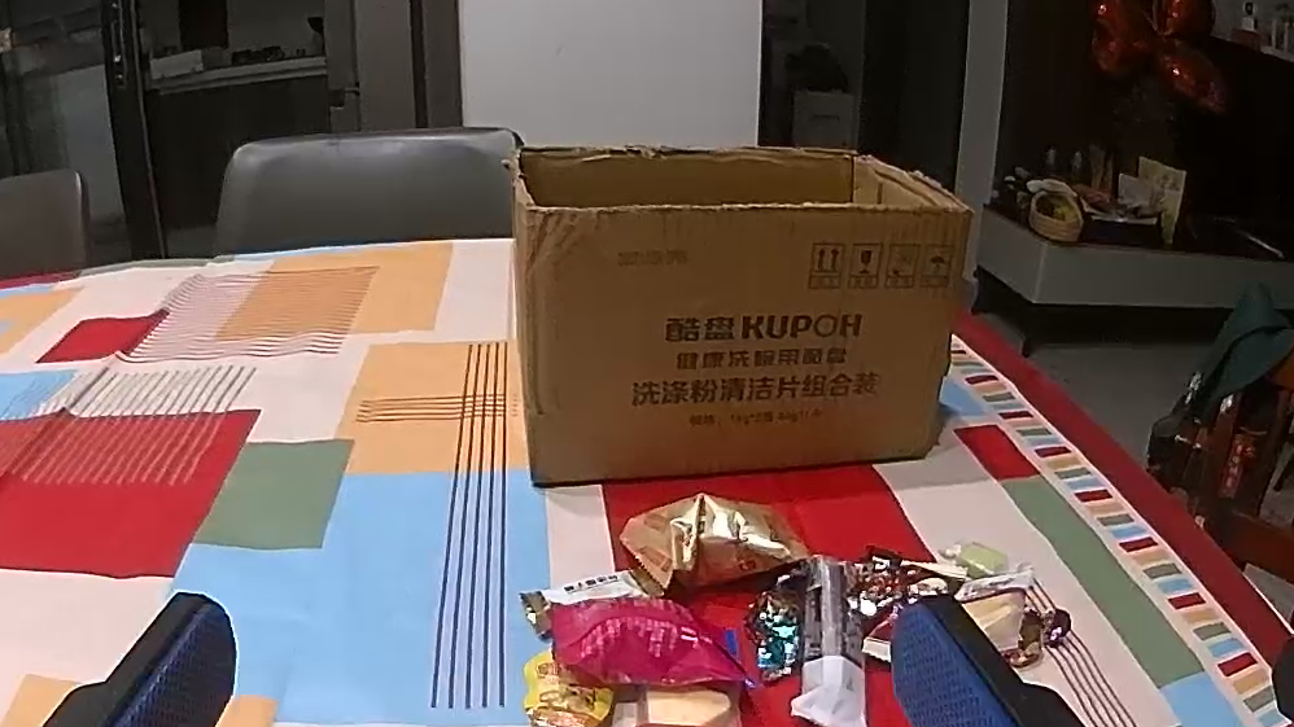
> Lit by the same flash from equal distance, which of the gold packet at (698, 542) or the brown cardboard box at (741, 307) would block more of the light?
the brown cardboard box
> When packing a bag, which of the gold packet at (698, 542) or the brown cardboard box at (741, 307) is the bulkier item to fit in?
the brown cardboard box
